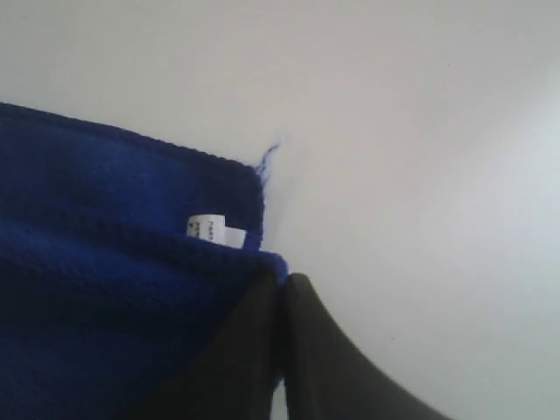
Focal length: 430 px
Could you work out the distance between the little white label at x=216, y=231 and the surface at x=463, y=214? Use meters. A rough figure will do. Best guess: 0.09 meters.
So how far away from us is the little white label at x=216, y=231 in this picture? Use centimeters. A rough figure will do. Close to 15 centimeters.
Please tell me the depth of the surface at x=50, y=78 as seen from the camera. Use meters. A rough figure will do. Estimated at 0.17 meters.
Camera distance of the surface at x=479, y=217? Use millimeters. The depth is 168 millimeters.
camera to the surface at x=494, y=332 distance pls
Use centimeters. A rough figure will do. That's 15 centimeters.
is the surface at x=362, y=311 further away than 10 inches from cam no
